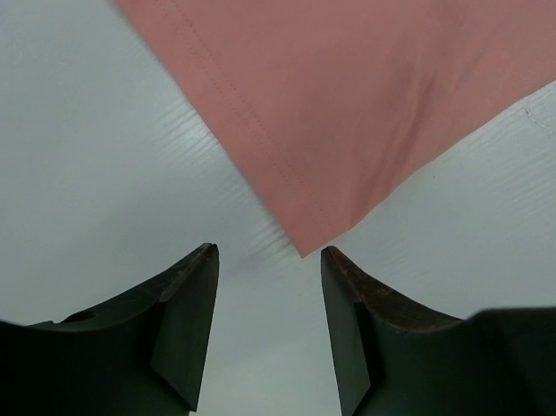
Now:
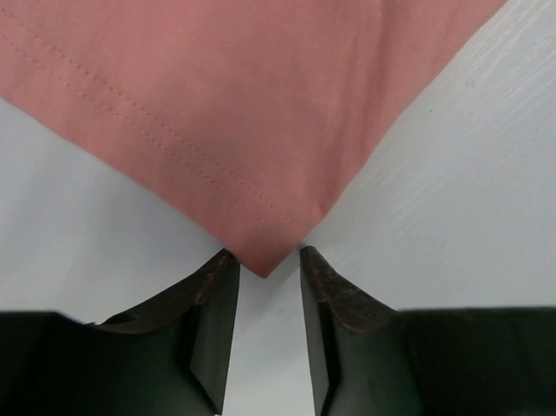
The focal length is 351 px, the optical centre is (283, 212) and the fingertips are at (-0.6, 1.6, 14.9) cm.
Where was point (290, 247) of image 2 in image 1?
[324, 242]
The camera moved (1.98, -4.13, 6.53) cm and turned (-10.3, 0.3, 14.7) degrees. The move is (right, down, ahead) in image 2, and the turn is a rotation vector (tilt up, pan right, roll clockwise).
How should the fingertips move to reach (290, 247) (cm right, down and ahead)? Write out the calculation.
Match in image 1: (324, 242)
Lens distortion: small
Without the rotation = (324, 242) rotated by (10.3, -0.3, -14.7) degrees = (320, 168)
Shift in y = 168 - 247 = -79 px
Pixels from centre = 168 - 212 = -44 px
Depth = (focal length * move down - pixels from centre * move ahead) / shift = (351 * (-4.13) - (-44) * 6.53) / (-79) = (-1449.63 - (-287.32)) / (-79) = -1162.31 / (-79) = 14.7 cm
Right of the camera = (x - centre x) * depth / focal length = (290 - 283) * 14.7 / 351 = 0.3 cm
Down from the camera = (y - centre y) * depth / focal length = (247 - 212) * 14.7 / 351 = 1.5 cm
From the fingertips = (right, down, depth) - fingertips = (0.3, 1.5, 14.7) - (-0.6, 1.6, 14.9) = (0.9, -0.1, -0.2) cm
If I closed now, would that point be between the fingertips? yes
